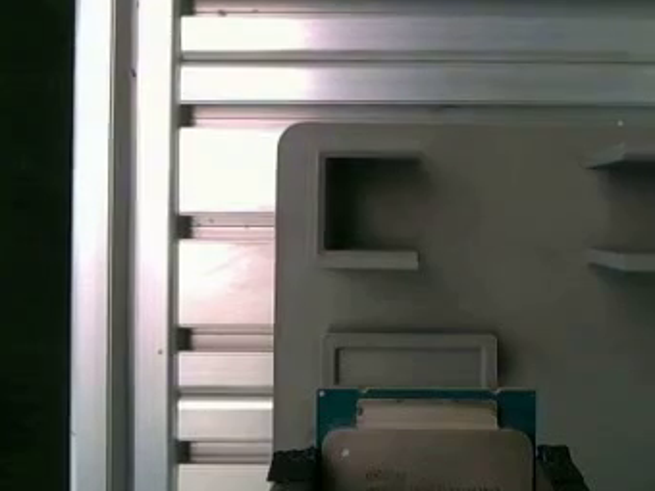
The grey fixture plate @ (536, 208) is at a depth of 26.2 centimetres.
Checking the spot at (264, 249) against the spot at (490, 488), the farther from the camera turns out to be the spot at (264, 249).
The estimated depth of the spot at (199, 318) from the camera is 27.9 centimetres.
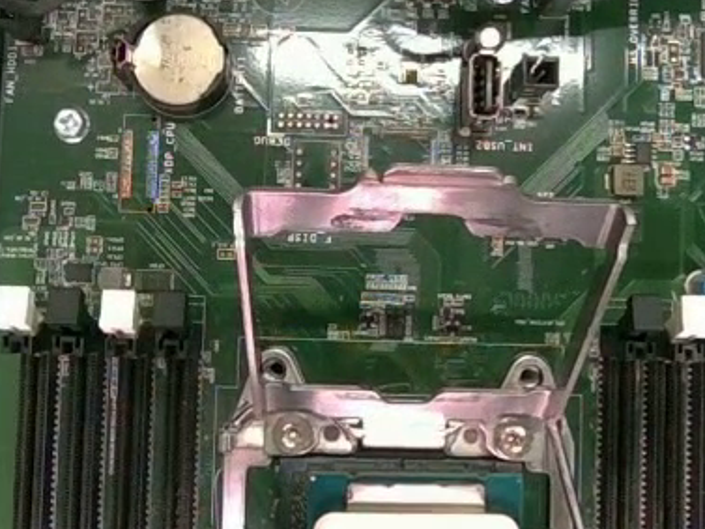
The spot at (496, 161) is at a depth of 16.5 centimetres.
The estimated depth of the motherboard @ (674, 176) from the camera is 16.5 centimetres.
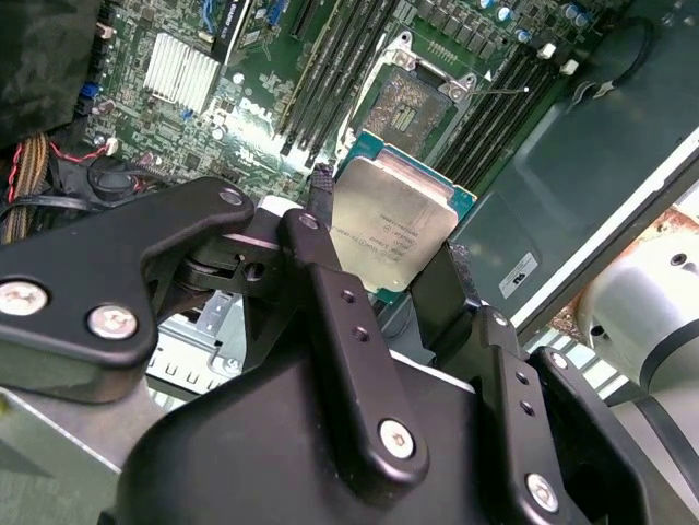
The spot at (238, 260) is at a depth of 10.5 centimetres.
The estimated depth of the spot at (198, 372) from the camera is 36.5 centimetres.
